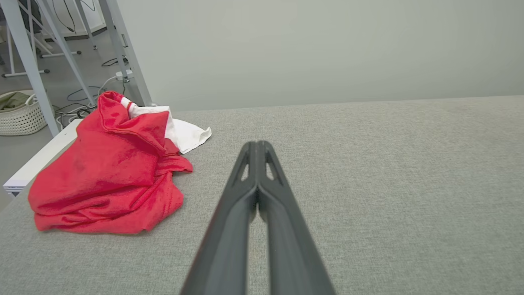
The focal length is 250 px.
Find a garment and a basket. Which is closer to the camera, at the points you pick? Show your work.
Garment: at (105, 190), depth ≈ 27.8 cm
Basket: at (20, 121), depth ≈ 107.8 cm
Depths: 27.8 < 107.8
Answer: garment
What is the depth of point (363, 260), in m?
0.22
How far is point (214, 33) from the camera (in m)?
0.61
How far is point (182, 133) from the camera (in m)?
0.38
